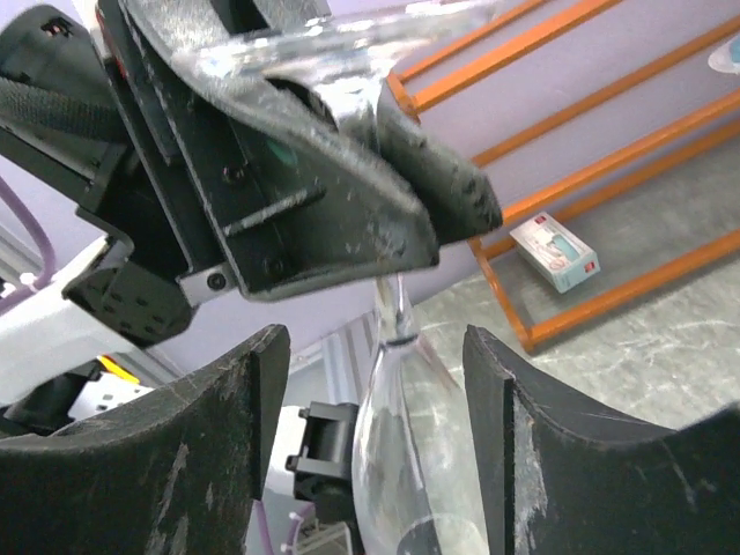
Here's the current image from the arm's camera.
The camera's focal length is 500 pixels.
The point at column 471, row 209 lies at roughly 10 centimeters from the camera.
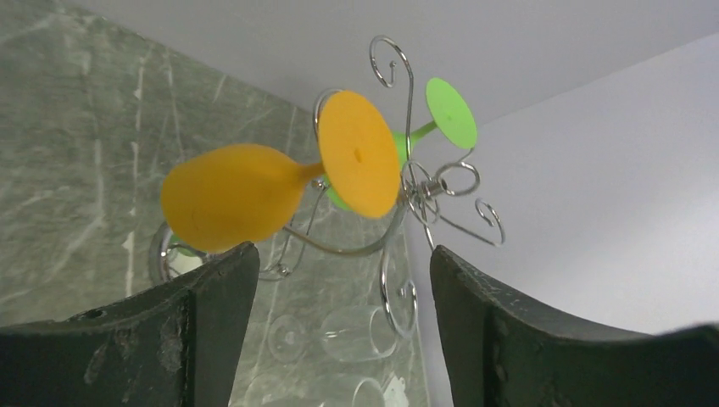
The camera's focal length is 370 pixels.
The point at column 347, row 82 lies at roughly 65 centimeters from the camera.
